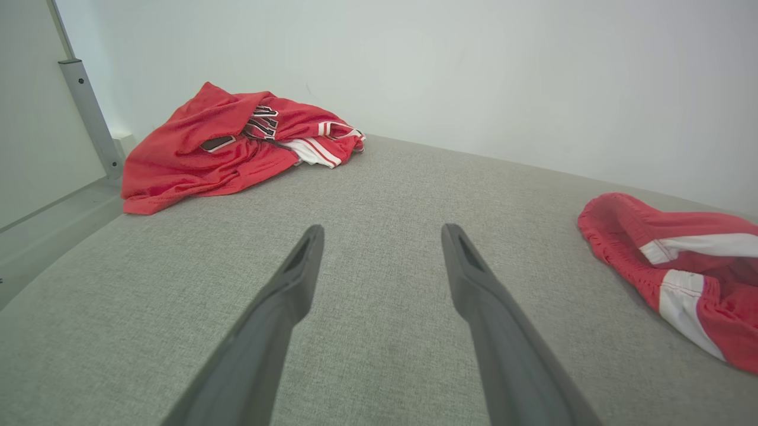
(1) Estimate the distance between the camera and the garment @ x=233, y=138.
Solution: 0.33 meters or so.
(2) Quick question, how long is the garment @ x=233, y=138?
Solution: Somewhere around 0.24 meters.
